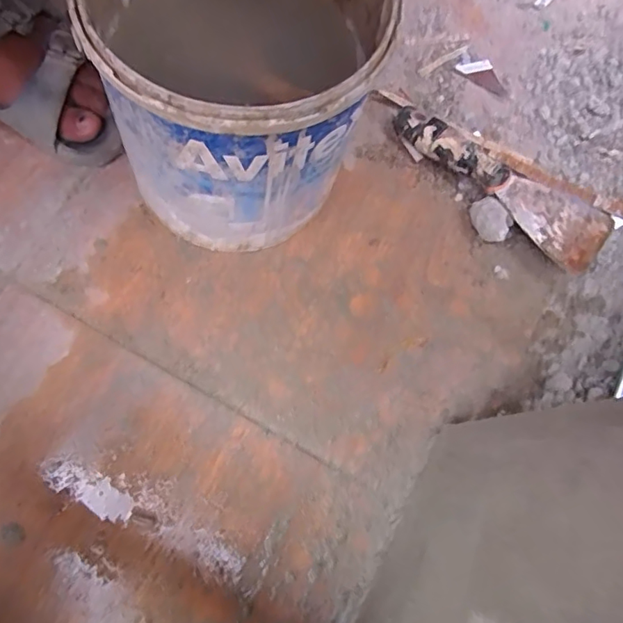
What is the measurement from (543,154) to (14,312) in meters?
0.475

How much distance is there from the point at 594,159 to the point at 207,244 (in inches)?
13.84

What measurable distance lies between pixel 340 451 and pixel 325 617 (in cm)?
11.4

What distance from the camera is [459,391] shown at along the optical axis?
1.430ft

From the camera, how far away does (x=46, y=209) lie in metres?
0.432

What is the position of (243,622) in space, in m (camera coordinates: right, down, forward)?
(-0.049, 0.218, 0.377)

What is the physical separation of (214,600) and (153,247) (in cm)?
27.2

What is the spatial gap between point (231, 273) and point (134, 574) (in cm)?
23.4

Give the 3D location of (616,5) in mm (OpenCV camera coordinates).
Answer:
(300, -304, 553)

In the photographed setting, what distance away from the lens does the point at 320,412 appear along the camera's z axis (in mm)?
418

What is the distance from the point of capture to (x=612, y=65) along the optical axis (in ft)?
1.733

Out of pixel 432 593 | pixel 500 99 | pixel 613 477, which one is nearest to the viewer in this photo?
pixel 613 477

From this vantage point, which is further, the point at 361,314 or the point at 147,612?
the point at 361,314

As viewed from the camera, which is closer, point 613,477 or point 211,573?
point 613,477

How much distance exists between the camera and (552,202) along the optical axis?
46.6cm

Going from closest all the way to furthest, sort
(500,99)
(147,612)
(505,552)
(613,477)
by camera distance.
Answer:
(613,477), (505,552), (147,612), (500,99)

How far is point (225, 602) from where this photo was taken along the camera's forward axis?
0.378 meters

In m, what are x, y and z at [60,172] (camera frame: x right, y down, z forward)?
(-0.215, -0.119, 0.439)

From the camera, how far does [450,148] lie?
0.462 metres

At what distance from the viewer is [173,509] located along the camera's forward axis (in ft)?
1.263

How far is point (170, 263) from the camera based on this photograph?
0.435 m

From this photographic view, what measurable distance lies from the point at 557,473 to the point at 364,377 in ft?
0.595

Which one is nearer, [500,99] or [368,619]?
[368,619]
